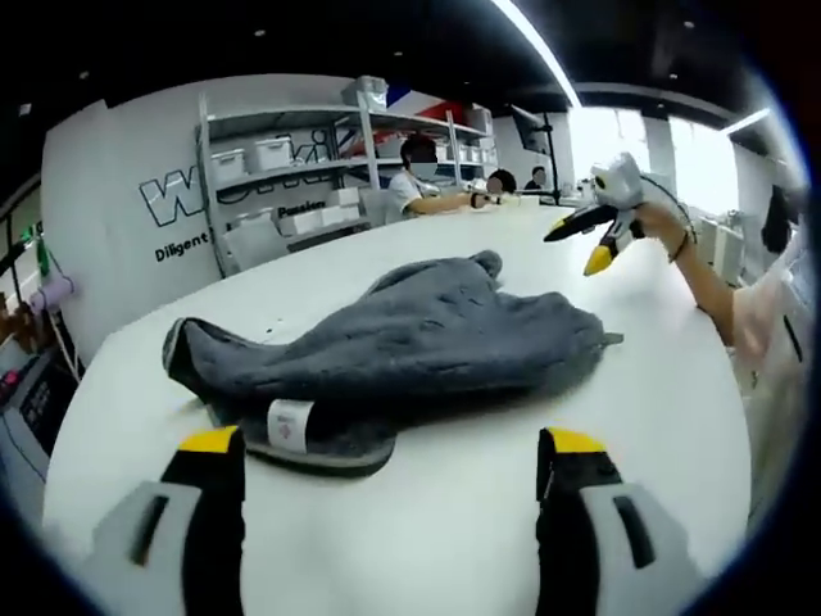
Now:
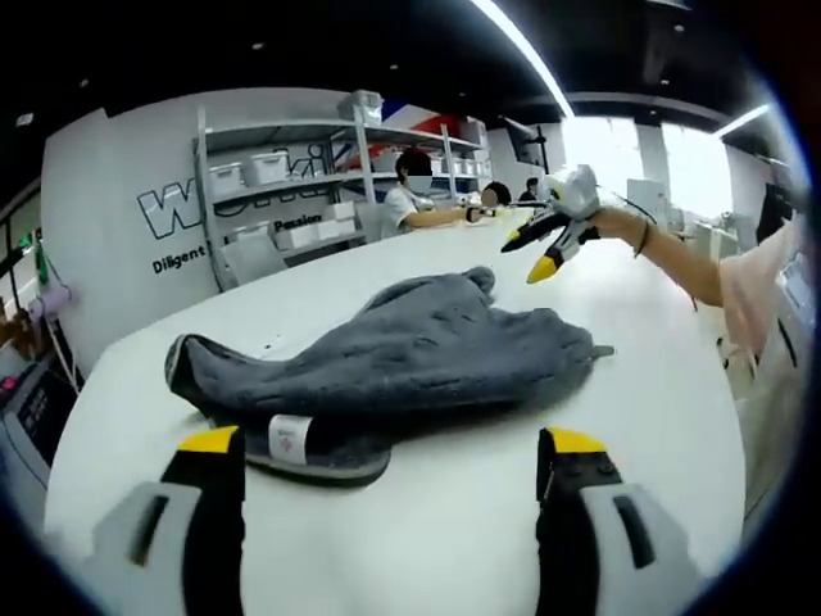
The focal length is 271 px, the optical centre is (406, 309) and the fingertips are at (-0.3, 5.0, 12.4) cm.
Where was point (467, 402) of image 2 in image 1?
[477, 387]
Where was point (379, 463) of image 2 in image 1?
[383, 451]
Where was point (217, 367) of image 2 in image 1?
[216, 351]
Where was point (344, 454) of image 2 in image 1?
[346, 442]
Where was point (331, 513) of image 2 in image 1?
[332, 504]
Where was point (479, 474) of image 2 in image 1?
[487, 462]
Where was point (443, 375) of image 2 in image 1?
[451, 358]
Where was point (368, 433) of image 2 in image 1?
[372, 419]
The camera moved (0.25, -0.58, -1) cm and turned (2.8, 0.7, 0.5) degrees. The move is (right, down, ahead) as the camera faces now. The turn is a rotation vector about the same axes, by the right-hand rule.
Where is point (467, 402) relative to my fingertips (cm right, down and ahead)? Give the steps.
In image 1: (477, 387)
Lens distortion: small
Without the rotation = (477, 387) rotated by (-2.8, -0.7, -0.5) degrees = (475, 401)
Shift in x = 475 - 467 = 8 px, too small to triangulate
Depth ≈ 20.2 cm
Right of the camera ≈ 4.8 cm
Down from the camera ≈ 7.4 cm
From the fingertips = (right, down, depth) - fingertips = (4.8, 7.4, 20.2) - (-0.3, 5.0, 12.4) = (5.1, 2.4, 7.8) cm
Is that point where the fingertips would close? no
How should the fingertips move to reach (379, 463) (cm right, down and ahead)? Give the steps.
In image 1: (383, 451)
Lens distortion: too large to triangulate
Depth ≈ 17.1 cm
Right of the camera ≈ -2.0 cm
Down from the camera ≈ 11.1 cm
From the fingertips = (right, down, depth) - fingertips = (-2.0, 11.1, 17.1) - (-0.3, 5.0, 12.4) = (-1.7, 6.1, 4.7) cm
Is that point where the fingertips would close? no
